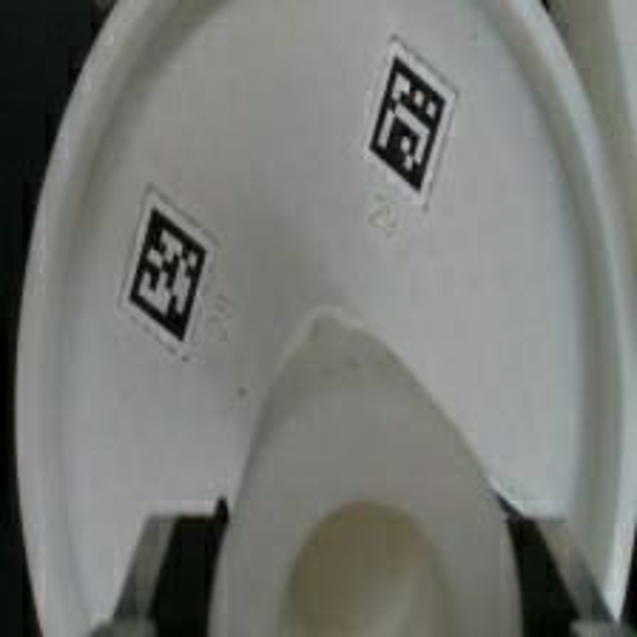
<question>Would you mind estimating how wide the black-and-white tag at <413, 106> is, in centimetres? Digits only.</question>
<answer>2.7</answer>
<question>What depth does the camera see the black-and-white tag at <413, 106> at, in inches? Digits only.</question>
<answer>6.2</answer>
